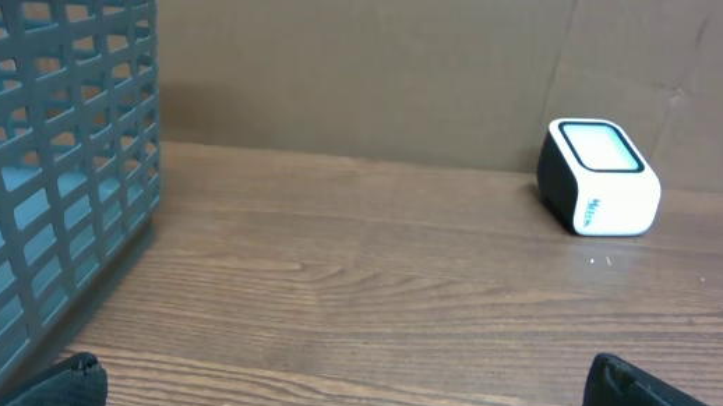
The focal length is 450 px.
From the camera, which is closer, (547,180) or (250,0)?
(547,180)

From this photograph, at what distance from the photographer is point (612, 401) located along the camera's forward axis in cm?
8.7

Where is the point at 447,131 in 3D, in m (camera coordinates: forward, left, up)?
(0.621, -0.115, 0.095)

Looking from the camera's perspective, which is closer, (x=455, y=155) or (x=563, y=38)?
(x=563, y=38)

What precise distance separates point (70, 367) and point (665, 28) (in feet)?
2.114

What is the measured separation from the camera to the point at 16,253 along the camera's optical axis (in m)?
0.222

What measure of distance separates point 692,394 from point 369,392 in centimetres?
22.1

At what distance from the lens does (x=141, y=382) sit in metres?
0.282

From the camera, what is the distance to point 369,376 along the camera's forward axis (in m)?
0.303

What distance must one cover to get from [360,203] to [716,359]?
33.9 centimetres

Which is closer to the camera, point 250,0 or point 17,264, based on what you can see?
point 17,264

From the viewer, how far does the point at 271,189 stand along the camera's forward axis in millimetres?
535

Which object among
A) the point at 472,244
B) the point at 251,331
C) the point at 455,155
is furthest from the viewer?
the point at 455,155

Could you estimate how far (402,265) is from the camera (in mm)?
419

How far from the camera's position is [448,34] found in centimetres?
56.3

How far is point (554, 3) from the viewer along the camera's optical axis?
21.02 inches

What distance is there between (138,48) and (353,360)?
27.6 cm

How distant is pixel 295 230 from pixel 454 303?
174 mm

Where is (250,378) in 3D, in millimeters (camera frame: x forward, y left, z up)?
(293, 74, -117)

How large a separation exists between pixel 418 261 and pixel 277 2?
0.374 m

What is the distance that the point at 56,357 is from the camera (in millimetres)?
287

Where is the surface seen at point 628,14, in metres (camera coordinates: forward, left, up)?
(0.531, -0.302, 0.213)

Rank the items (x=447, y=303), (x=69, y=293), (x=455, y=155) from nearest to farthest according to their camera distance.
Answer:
1. (x=69, y=293)
2. (x=447, y=303)
3. (x=455, y=155)
